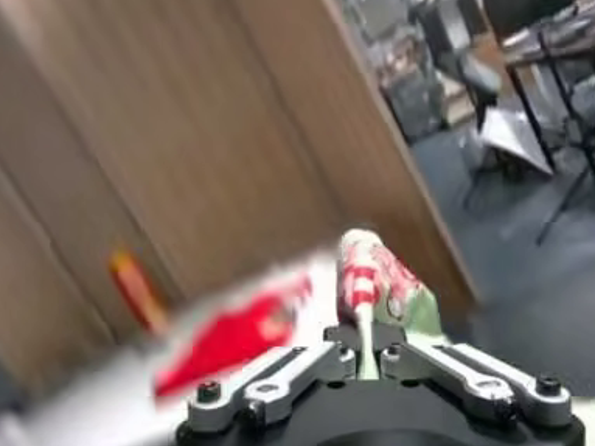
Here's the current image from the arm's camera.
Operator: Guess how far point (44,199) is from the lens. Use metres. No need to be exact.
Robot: 1.56 metres
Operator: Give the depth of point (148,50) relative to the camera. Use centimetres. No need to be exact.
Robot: 129 centimetres
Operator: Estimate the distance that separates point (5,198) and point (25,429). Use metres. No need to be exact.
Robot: 0.77 metres
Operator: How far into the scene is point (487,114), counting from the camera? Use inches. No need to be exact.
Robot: 130 inches
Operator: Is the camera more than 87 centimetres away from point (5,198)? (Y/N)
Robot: Y
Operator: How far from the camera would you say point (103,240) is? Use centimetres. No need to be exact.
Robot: 147 centimetres
